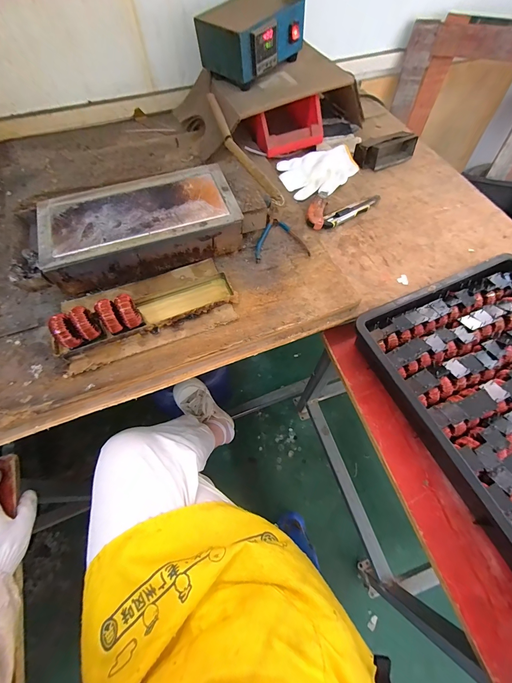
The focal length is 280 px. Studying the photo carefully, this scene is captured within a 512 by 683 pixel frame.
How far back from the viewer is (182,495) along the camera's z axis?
18.37 inches

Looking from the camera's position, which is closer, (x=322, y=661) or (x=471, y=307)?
(x=322, y=661)

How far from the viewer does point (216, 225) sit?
47.6cm

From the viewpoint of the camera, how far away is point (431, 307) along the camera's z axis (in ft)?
1.706

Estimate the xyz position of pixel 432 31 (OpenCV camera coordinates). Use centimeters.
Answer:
(52.5, -91.7, 83.9)

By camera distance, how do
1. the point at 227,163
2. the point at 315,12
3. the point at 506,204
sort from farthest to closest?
the point at 506,204
the point at 315,12
the point at 227,163

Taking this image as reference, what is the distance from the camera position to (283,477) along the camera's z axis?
1064 mm

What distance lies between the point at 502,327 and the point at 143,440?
2.215 feet

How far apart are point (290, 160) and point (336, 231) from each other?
0.756 feet

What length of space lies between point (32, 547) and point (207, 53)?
1534 mm

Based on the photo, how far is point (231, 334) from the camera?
1.585 feet

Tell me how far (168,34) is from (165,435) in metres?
0.927

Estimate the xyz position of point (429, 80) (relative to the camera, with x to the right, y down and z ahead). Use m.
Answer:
(0.573, -0.862, 0.934)

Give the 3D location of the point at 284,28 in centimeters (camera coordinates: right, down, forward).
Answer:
(6.2, -67.6, 61.3)

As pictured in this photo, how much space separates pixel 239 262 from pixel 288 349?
0.767 meters

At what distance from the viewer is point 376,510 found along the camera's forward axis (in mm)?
1006

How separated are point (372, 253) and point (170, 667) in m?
0.711

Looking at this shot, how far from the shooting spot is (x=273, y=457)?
1.092 m

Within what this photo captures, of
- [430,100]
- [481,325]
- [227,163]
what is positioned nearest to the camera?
[481,325]

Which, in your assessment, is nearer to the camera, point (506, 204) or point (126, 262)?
point (126, 262)

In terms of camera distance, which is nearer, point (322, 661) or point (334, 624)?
point (322, 661)

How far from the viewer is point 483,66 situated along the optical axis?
1014mm

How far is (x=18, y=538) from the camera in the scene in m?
0.406
